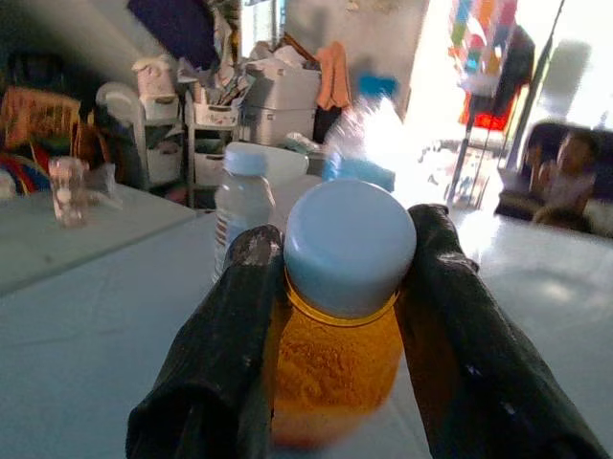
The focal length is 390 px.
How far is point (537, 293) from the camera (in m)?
0.46
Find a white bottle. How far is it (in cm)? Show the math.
Location: (243, 196)
Edge pixels: (215, 211), (271, 213)
Apparent span = sqrt((271 - 215)**2 + (213 - 211)**2) = 56 px
Actual span ~ 4.8 cm
Depth = focal length * actual span / apparent span = 390 * 4.8 / 56 = 33.4 cm
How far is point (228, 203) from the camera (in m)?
0.33
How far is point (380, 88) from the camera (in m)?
0.29
